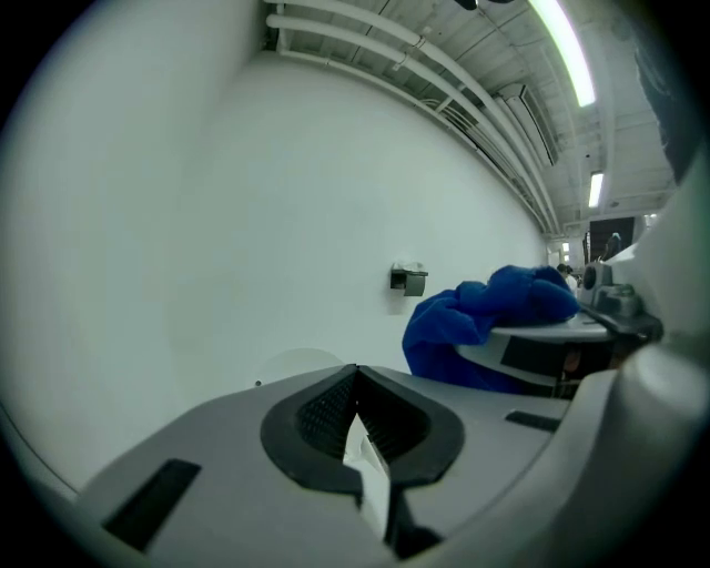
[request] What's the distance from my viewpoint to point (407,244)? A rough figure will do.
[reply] The camera depth at point (407,244) is 36 inches.
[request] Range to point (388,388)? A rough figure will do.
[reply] Seen from the camera, point (388,388) lies at a depth of 3 inches.
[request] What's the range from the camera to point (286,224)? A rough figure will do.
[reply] The camera sees point (286,224) at a depth of 26 inches.
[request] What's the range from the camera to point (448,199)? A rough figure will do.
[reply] Point (448,199) lies at roughly 42 inches from the camera.
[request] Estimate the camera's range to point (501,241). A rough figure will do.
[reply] The z-distance from the camera to point (501,241) is 57 inches.
